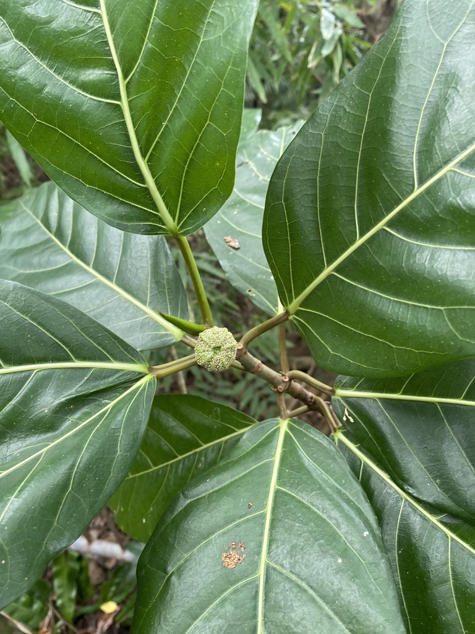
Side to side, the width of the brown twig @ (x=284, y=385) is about 0.9 cm.
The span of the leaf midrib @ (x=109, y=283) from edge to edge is 0.3 cm.
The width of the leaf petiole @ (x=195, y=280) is 0.5 cm.
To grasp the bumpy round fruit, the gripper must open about 2.0 cm.
